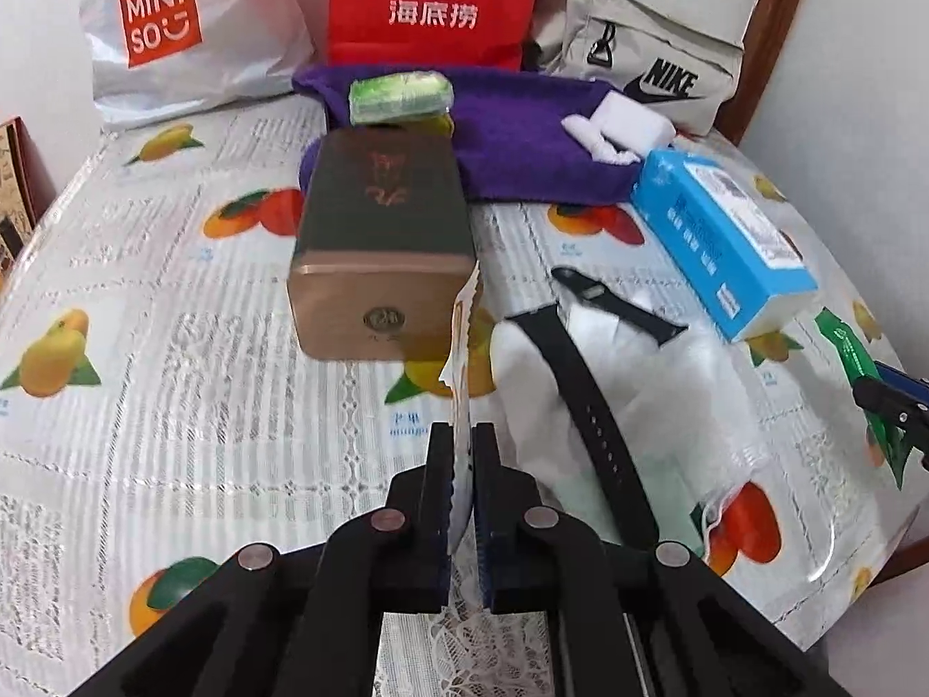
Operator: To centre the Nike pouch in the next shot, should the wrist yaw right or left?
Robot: right
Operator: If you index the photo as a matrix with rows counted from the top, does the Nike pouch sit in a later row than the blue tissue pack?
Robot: no
